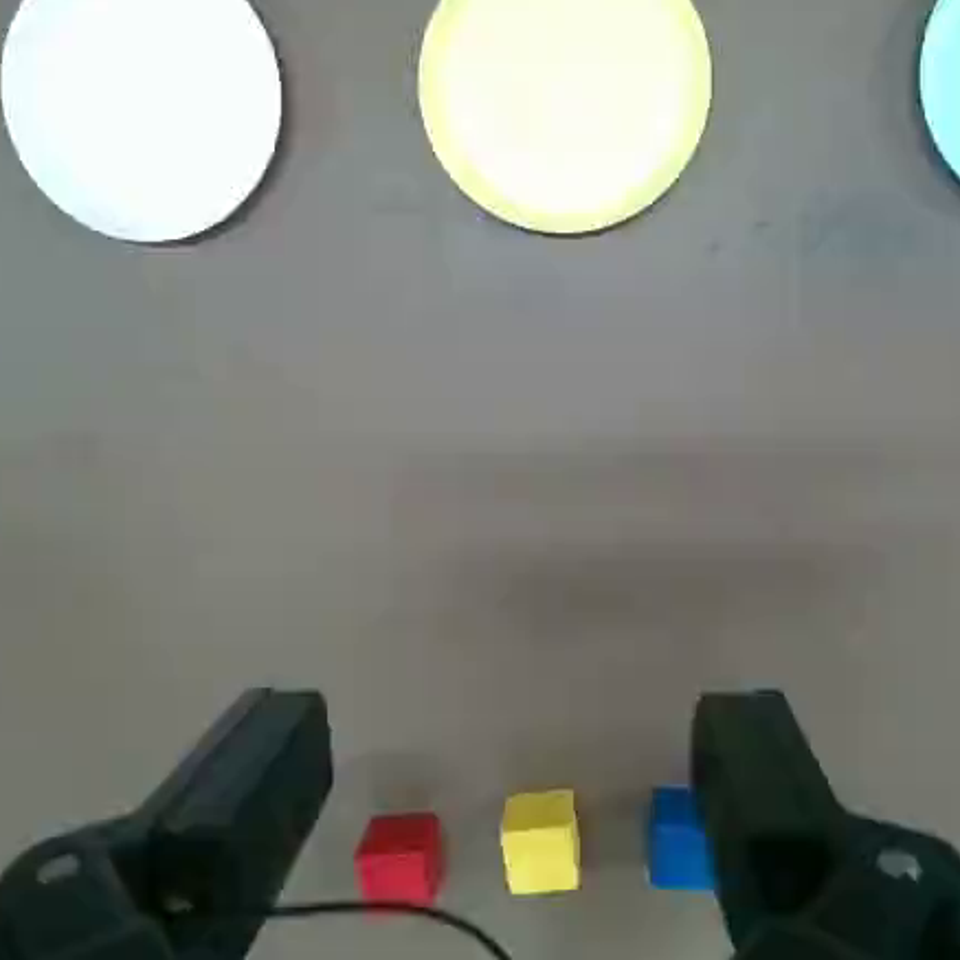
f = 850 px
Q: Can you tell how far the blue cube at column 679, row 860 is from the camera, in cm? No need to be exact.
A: About 58 centimetres.
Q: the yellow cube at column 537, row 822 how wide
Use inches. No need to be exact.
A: About 2 inches.
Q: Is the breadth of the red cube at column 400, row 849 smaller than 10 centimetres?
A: Yes.
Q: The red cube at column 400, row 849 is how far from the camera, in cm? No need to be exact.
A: About 59 centimetres.
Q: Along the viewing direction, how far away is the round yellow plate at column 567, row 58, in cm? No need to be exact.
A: About 54 centimetres.
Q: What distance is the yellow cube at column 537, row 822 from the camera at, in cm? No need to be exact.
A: About 59 centimetres.
